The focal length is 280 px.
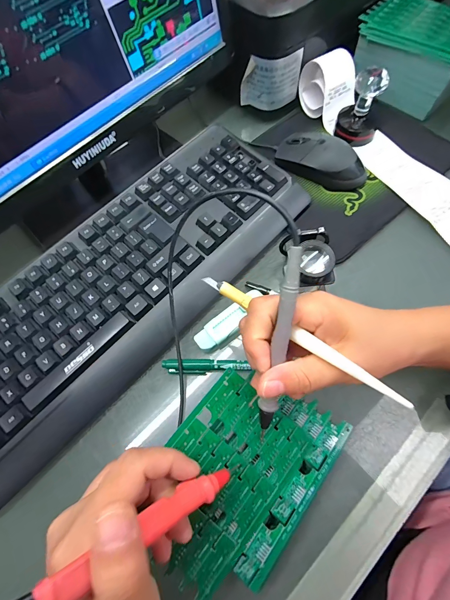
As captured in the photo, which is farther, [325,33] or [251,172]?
[325,33]

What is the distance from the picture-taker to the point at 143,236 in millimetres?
301

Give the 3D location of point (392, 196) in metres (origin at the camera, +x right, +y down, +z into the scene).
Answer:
(0.203, -0.125, 0.344)

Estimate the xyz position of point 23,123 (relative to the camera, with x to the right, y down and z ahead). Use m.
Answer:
(-0.326, -0.285, 0.459)

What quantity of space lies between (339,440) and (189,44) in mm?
424

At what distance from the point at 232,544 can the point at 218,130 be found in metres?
0.413

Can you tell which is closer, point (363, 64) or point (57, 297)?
point (57, 297)

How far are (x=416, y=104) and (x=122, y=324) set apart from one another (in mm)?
473

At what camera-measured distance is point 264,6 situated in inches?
12.21

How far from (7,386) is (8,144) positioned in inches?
16.86

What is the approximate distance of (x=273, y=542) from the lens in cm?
19.7

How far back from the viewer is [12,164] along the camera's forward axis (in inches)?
10.42

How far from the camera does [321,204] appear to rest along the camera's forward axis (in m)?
0.345

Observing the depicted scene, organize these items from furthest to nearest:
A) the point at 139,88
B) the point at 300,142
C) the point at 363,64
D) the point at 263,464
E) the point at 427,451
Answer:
the point at 363,64
the point at 300,142
the point at 139,88
the point at 427,451
the point at 263,464

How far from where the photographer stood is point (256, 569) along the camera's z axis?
0.191 metres

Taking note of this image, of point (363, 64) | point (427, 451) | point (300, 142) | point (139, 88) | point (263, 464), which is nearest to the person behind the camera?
point (263, 464)

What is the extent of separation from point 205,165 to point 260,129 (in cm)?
16.4

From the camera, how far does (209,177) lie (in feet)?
1.072

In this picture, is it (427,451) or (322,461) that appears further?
(427,451)

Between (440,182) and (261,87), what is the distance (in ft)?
0.834

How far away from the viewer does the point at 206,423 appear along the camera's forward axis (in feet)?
0.682

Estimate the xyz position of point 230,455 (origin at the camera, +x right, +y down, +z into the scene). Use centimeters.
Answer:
(0.4, 11.3, 20.7)

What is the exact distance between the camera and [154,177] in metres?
0.326
